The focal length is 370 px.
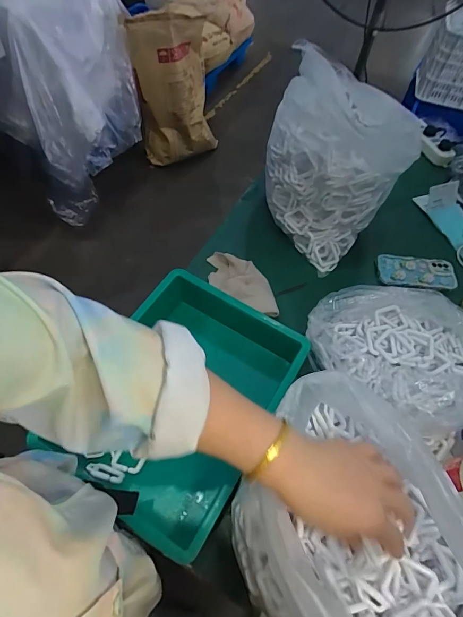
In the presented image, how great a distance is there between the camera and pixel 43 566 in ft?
0.60

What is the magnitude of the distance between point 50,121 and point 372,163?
4.804 ft

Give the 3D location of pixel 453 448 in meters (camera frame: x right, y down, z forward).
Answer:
(0.337, 0.213, 0.555)

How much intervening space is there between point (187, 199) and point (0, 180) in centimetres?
94.0

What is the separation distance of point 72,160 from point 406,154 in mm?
1441

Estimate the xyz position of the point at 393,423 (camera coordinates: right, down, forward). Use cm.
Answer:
(16.2, 11.6, 36.6)

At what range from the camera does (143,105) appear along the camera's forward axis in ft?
6.18

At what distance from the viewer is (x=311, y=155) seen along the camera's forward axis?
625mm

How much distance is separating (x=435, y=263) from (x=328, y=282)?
0.778 ft

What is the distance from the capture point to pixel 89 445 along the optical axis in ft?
1.01

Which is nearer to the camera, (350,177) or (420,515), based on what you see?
(420,515)

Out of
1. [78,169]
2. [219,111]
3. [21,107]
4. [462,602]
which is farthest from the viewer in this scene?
[219,111]

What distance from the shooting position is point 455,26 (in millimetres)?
1750

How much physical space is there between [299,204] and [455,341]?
369 millimetres

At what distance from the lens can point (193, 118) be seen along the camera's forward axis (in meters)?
1.99

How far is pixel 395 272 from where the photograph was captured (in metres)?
0.76

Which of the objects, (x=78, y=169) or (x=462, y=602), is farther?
(x=78, y=169)

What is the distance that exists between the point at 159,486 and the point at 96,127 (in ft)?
4.65

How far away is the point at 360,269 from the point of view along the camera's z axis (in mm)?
777

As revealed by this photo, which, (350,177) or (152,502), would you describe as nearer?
(152,502)

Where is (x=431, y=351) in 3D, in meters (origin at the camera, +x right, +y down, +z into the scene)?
(0.311, 0.066, 0.567)

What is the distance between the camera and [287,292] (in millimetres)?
728

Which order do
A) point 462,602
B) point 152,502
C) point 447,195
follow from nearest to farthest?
point 462,602 → point 152,502 → point 447,195
